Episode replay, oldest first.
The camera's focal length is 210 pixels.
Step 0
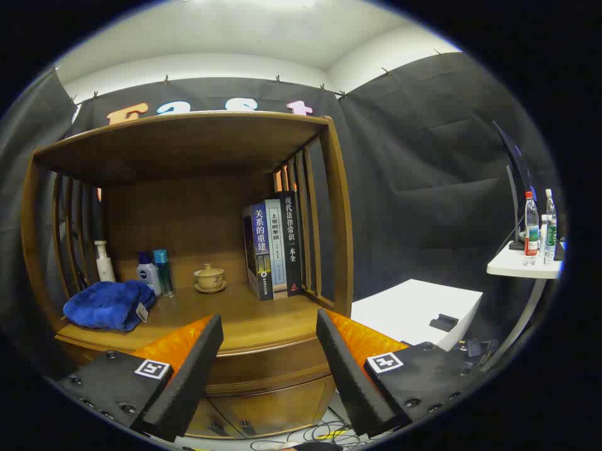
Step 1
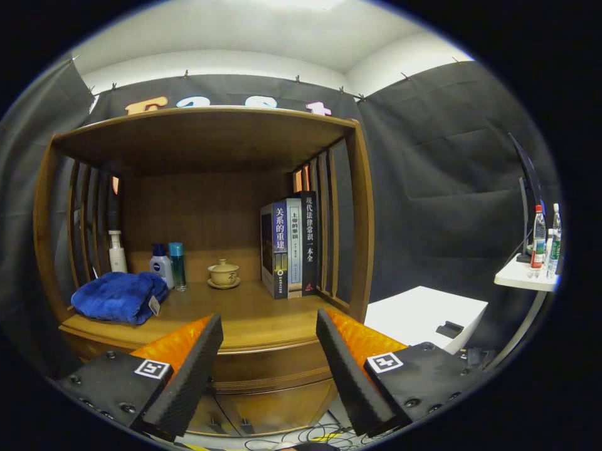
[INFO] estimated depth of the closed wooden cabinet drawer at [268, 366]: 25.7 cm
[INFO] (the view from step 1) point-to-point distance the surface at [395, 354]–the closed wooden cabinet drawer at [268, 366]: 28.7 cm
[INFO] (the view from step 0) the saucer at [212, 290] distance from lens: 47.6 cm
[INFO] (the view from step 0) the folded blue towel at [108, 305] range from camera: 21.4 cm
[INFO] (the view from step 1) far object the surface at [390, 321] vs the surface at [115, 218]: the surface at [390, 321]
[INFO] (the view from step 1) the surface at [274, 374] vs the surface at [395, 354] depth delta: 20.0 cm
